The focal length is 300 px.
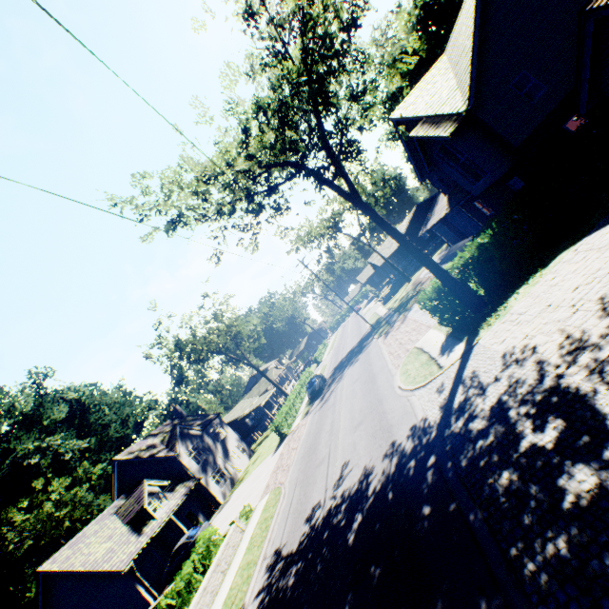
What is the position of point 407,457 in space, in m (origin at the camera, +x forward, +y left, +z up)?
(9.46, -3.21, -4.75)

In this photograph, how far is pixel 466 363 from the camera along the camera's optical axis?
10.9 m

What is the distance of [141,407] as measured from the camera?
230 ft

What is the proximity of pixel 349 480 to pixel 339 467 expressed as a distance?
180cm

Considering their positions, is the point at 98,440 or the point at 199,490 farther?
the point at 98,440

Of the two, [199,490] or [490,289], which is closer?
[490,289]

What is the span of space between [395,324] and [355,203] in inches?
592

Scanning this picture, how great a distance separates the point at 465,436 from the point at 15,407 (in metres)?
61.2

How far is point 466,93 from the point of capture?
647 inches

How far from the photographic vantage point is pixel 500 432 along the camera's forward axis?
22.9ft

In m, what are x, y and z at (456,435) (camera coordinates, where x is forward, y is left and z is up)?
(8.27, -4.12, -3.55)

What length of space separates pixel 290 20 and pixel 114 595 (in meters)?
34.9

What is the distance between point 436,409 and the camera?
33.4ft

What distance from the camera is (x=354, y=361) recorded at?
99.8ft

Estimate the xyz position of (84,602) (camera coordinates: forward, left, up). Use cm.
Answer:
(2162, 1564, -2119)

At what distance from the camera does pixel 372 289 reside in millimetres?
61812

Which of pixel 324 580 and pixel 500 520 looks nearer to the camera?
pixel 500 520

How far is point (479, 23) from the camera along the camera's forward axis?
16.1m

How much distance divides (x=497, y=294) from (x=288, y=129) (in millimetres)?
13211

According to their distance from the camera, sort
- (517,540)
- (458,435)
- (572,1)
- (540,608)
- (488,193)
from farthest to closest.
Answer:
(488,193)
(572,1)
(458,435)
(517,540)
(540,608)

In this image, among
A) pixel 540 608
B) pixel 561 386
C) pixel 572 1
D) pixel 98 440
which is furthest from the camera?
pixel 98 440

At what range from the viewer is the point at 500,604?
4.48m

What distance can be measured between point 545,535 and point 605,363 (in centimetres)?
367
